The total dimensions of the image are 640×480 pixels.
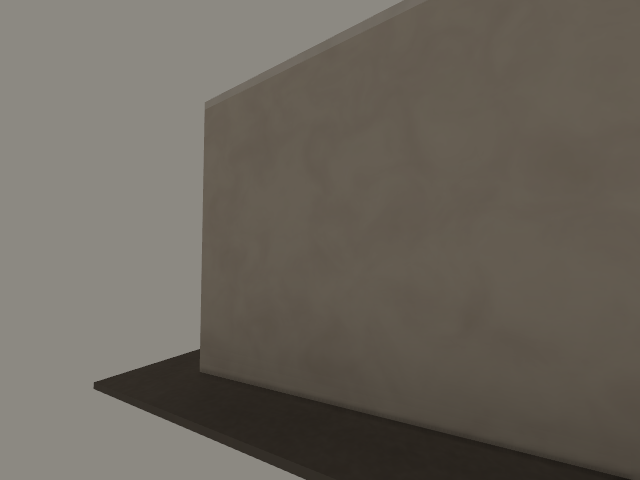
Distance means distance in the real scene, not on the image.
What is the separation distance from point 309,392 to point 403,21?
2465mm

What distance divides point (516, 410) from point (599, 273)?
2.342 feet

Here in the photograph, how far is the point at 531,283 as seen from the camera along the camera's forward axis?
1220mm

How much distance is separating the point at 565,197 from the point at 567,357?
2.331 ft

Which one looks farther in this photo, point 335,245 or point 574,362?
point 335,245

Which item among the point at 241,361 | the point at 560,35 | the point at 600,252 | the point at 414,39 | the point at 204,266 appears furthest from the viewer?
the point at 204,266

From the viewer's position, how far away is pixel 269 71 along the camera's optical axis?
216.6cm

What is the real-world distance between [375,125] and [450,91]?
0.44 metres

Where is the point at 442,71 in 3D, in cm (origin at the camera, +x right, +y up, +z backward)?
(70.3, 96.7, -149.3)

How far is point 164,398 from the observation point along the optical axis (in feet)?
5.94

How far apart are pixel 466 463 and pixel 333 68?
2.38 meters

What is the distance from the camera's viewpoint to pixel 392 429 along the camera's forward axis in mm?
1384

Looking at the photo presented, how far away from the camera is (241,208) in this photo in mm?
2194

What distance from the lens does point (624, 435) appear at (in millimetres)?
1039

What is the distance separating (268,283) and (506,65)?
1.94 m

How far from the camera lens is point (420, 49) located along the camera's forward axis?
156.6 centimetres

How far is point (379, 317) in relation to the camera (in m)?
1.55

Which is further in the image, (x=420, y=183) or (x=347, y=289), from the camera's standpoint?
(x=347, y=289)

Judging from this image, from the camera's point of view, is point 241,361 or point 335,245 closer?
point 335,245

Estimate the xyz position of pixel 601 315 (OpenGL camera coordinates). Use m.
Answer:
(1.188, -0.319, -1.099)

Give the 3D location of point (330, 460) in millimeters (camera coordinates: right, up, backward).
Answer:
(47, -995, -1174)

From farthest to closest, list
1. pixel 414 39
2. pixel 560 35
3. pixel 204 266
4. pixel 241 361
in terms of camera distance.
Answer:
pixel 204 266, pixel 241 361, pixel 414 39, pixel 560 35

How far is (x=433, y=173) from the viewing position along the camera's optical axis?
1.47m
